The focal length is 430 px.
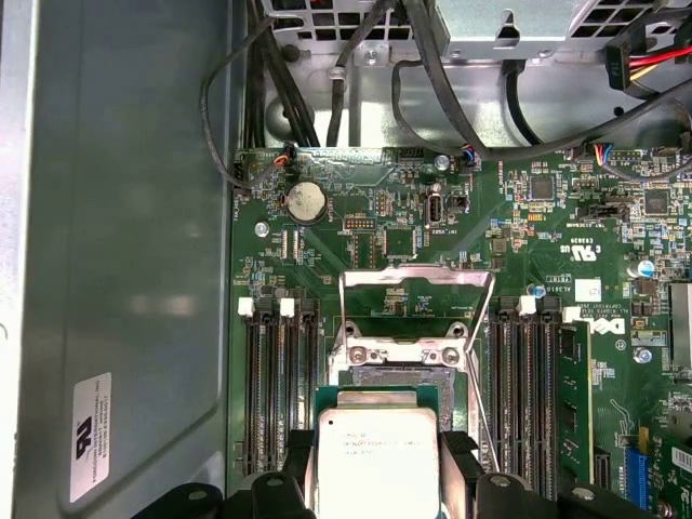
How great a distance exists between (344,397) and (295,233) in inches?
3.98

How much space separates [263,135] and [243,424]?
0.159m

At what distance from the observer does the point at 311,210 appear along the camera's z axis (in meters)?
0.220

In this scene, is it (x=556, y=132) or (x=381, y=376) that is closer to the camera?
(x=381, y=376)

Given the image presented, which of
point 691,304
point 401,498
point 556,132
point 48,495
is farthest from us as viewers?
point 556,132

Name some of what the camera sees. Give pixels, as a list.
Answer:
- cpu cover (416, 276)

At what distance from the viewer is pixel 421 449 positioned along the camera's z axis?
5.56 inches

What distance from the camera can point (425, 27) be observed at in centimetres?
15.4

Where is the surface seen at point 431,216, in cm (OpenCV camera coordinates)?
(4.3, -2.4, 21.4)

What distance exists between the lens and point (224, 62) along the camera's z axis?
0.204m

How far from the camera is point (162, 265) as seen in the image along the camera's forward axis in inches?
6.12

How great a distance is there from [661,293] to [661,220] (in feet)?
0.124

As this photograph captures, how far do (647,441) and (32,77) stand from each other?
0.265m

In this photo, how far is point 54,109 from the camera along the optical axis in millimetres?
87

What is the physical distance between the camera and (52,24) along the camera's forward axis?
8.6cm

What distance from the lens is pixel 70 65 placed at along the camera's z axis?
94mm

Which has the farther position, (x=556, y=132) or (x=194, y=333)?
(x=556, y=132)

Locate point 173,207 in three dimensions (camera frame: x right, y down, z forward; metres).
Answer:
(-0.067, -0.023, 0.164)
